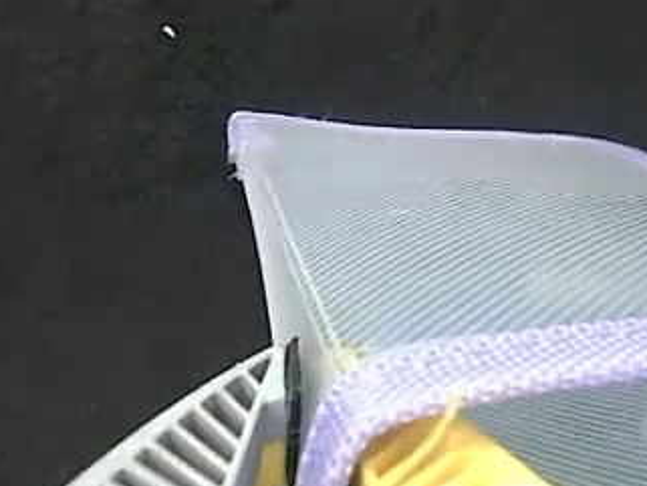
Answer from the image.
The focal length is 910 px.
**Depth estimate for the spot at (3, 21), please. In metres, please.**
0.317 metres

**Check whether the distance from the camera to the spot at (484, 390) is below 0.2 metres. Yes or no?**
yes

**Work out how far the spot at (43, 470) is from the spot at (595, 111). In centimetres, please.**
21.1 centimetres

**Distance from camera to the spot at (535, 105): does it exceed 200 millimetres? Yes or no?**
yes

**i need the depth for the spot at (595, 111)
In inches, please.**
12.3 inches

